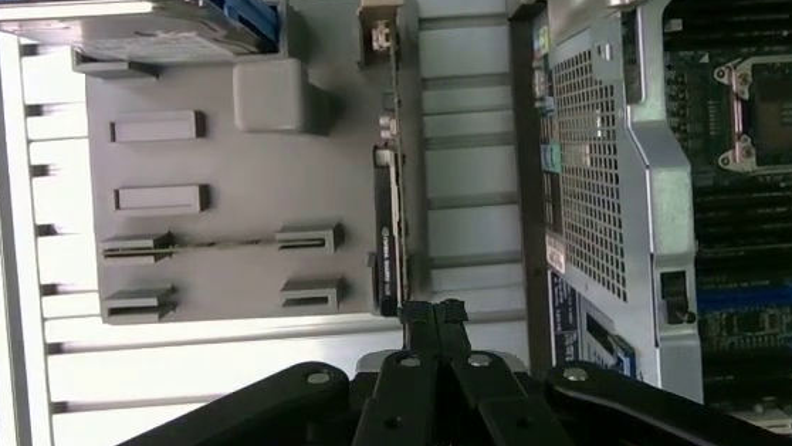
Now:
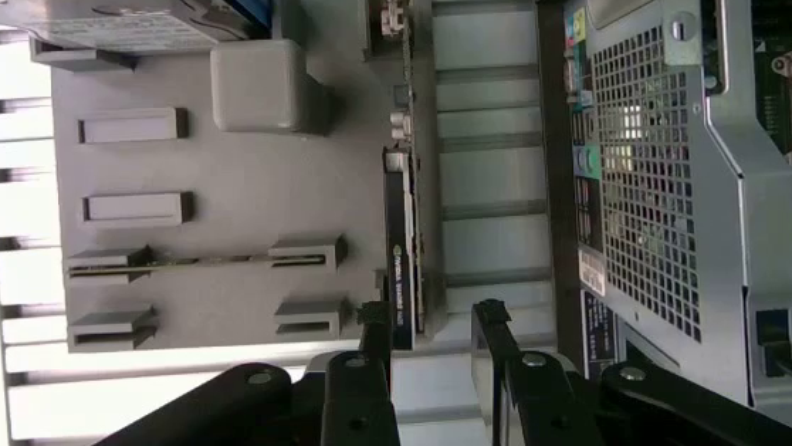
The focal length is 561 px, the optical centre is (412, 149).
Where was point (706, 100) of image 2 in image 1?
[627, 107]
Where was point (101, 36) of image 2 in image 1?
[135, 51]
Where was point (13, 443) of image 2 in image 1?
[52, 405]
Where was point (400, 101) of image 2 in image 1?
[388, 106]
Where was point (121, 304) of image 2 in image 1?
[147, 282]
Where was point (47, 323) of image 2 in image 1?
[81, 299]
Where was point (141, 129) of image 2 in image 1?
[164, 130]
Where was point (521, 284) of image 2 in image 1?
[497, 266]
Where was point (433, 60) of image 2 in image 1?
[419, 69]
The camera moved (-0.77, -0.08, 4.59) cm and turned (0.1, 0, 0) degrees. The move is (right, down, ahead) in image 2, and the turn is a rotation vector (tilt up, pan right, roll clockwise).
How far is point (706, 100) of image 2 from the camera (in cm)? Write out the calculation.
Match in image 1: (627, 107)
Lens distortion: small
Without the rotation = (627, 107) rotated by (-0.1, 0, 0) degrees = (627, 108)
Parallax in x = 627 - 706 = -79 px
Pixels from centre = 627 - 412 = 215 px
Depth = (focal length * move right - pixels from centre * move ahead) / parallax = (561 * (-0.77) - 215 * 4.59) / (-79) = (-431.97 - 986.85) / (-79) = -1418.82 / (-79) = 18.0 cm
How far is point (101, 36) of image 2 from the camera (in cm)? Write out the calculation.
Match in image 1: (135, 51)
Lens distortion: small
Without the rotation = (135, 51) rotated by (-0.1, 0, 0) degrees = (135, 52)
Parallax in x = 135 - 101 = 34 px
Pixels from centre = 135 - 412 = -277 px
Depth = (focal length * move right - pixels from centre * move ahead) / parallax = (561 * (-0.77) - (-277) * 4.59) / 34 = (-431.97 - (-1271.43)) / 34 = 839.46 / 34 = 24.7 cm
